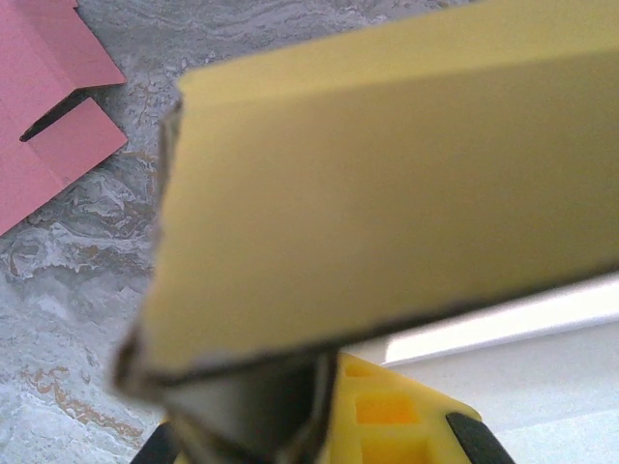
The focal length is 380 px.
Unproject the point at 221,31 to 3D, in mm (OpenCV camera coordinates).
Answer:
(-41, -90, 168)

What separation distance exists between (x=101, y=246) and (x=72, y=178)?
0.112ft

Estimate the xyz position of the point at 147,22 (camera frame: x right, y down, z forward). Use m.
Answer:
(-0.077, -0.097, 0.174)

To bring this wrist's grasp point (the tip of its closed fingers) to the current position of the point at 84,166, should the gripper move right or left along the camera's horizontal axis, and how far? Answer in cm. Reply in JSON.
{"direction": "left", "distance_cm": 10.7}

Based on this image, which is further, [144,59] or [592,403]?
[144,59]

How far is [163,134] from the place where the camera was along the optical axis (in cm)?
17.5

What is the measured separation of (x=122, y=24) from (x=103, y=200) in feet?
0.27

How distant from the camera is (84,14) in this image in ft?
0.58

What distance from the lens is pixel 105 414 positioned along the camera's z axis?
18.5cm

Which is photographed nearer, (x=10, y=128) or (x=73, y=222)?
(x=10, y=128)

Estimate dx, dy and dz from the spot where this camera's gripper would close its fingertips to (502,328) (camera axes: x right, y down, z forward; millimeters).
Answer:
(74, 3, 58)

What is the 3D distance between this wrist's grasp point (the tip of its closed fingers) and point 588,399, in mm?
124

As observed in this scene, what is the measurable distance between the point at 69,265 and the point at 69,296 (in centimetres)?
1.5

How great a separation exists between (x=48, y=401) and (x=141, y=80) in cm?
16.6

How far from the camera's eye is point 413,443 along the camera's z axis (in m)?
0.06

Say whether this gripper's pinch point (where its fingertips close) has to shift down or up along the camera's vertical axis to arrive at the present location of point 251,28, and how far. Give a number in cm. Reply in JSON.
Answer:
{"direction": "up", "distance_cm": 12.5}

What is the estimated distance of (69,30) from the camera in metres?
0.17

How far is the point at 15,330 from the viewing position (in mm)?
191

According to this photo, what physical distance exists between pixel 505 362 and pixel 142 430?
169 millimetres

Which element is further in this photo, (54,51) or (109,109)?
(109,109)

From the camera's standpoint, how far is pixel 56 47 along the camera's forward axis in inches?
6.24

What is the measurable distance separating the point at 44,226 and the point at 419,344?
0.610 ft

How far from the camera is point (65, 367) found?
7.38 inches

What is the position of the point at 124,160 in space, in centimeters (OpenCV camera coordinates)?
(-9.0, -3.4, 17.8)

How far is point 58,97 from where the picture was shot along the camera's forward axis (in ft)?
0.51
